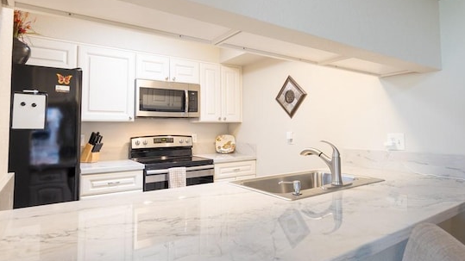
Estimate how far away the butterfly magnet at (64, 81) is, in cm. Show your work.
Edge pixels: (64, 75), (62, 92)
True size ~ 13.3 cm
Apparent size = sqrt((64 - 62)**2 + (92 - 75)**2) = 17 px
Focal length ~ 260 px
Distance = focal length * true size / apparent size = 260 * 13.3 / 17 = 203.4 cm
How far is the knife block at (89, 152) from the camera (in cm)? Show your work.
Edge pixels: (89, 143), (89, 162)
True size ~ 19.8 cm
Apparent size = 162 - 143 = 19 px
Distance = focal length * true size / apparent size = 260 * 19.8 / 19 = 270.9 cm
